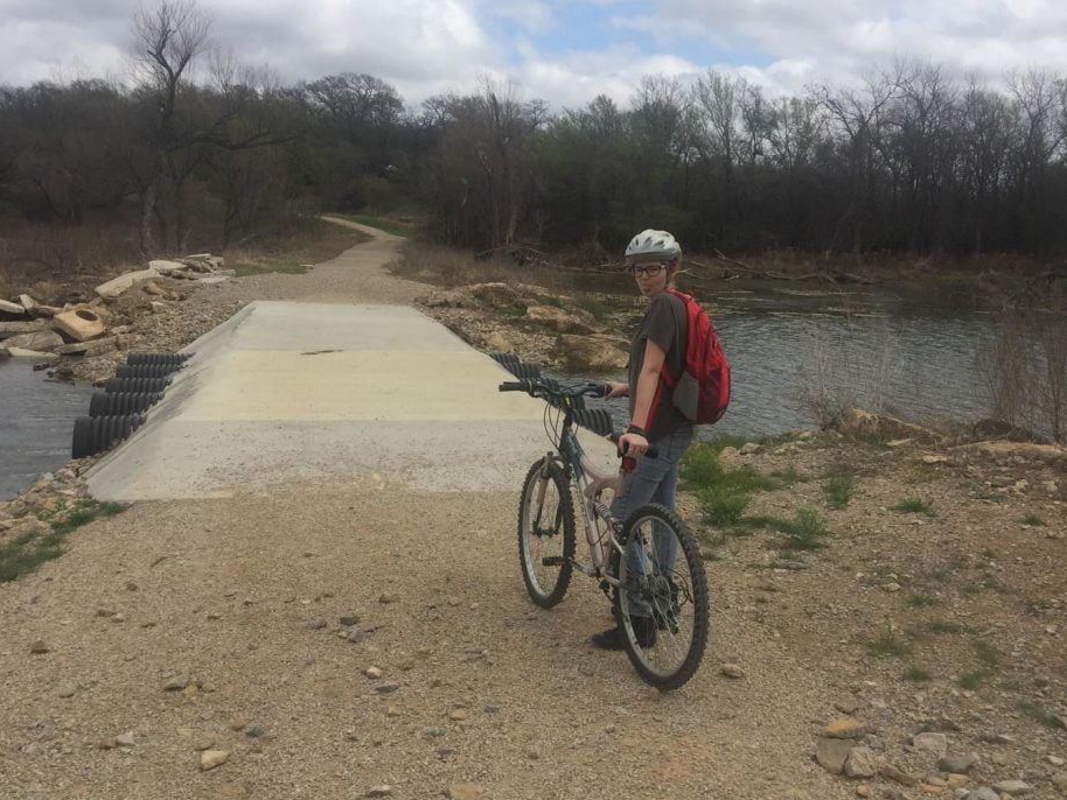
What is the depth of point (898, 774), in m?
3.15
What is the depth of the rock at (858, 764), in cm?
319.5
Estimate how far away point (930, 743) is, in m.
3.34
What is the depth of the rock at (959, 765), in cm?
319.9
